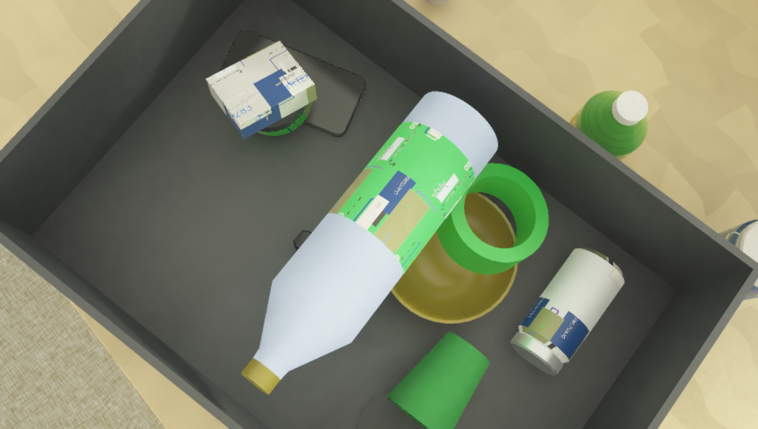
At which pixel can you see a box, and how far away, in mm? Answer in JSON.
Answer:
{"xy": [262, 88], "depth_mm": 822}

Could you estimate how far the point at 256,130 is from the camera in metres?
0.82

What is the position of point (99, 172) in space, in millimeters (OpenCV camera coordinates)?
(-304, -46, 892)

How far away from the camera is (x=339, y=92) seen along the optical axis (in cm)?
91.8

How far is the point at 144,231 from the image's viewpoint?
88.2cm

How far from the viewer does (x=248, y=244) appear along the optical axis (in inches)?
34.88

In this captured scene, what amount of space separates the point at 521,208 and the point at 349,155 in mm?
200

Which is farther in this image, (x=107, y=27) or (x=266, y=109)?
(x=107, y=27)

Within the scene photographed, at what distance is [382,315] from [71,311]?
0.82m

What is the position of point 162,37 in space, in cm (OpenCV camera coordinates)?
(-21.9, -17.9, 82.8)

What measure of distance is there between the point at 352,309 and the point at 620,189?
289mm

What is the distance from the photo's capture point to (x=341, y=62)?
36.79 inches

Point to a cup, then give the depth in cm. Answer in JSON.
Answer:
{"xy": [441, 383], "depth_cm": 79.6}

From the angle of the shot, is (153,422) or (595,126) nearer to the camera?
(595,126)

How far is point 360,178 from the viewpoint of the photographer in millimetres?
745

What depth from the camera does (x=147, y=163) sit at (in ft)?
2.94

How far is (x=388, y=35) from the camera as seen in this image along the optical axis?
2.774 ft

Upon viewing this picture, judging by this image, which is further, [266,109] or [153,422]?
[153,422]

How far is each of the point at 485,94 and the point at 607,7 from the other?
0.868ft
